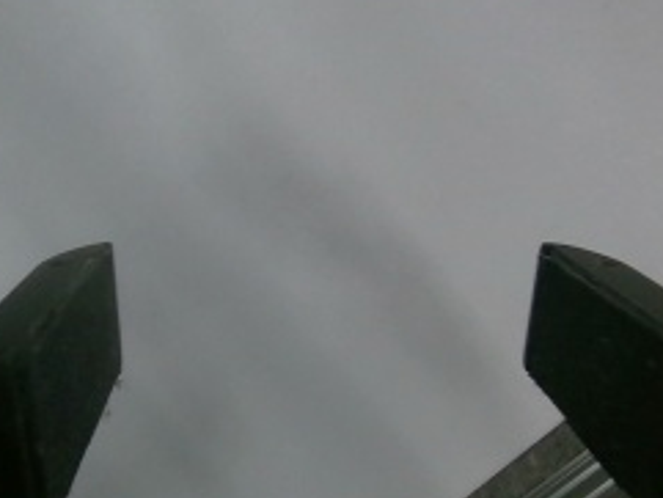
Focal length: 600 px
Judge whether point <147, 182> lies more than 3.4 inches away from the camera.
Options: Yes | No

Yes

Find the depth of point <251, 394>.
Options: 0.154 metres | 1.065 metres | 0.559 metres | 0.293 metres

0.154 metres

